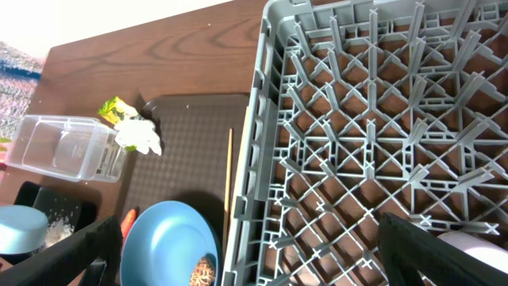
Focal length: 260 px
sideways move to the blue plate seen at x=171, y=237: left by 15.2 centimeters
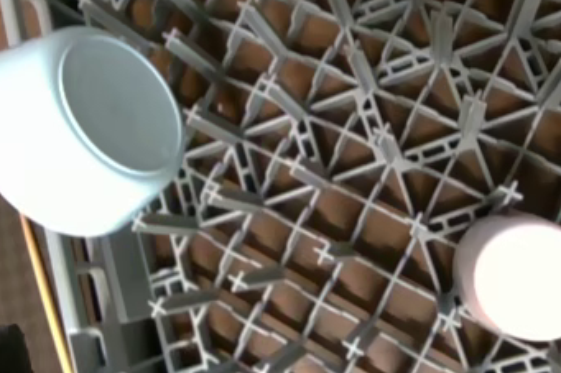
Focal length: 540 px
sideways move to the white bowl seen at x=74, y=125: left by 11.3 centimeters
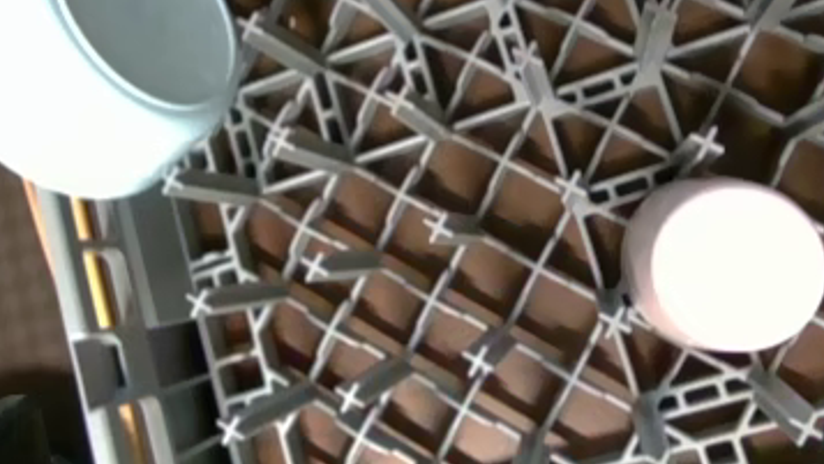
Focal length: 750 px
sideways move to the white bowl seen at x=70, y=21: left by 12.1 centimeters
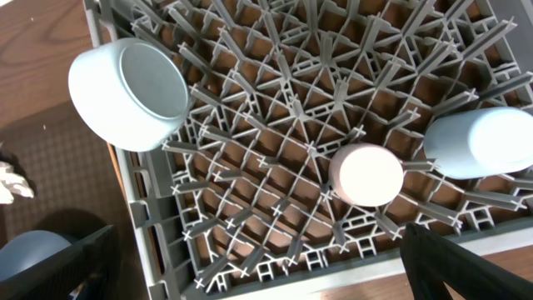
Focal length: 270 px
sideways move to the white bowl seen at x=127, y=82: left by 12.3 centimeters
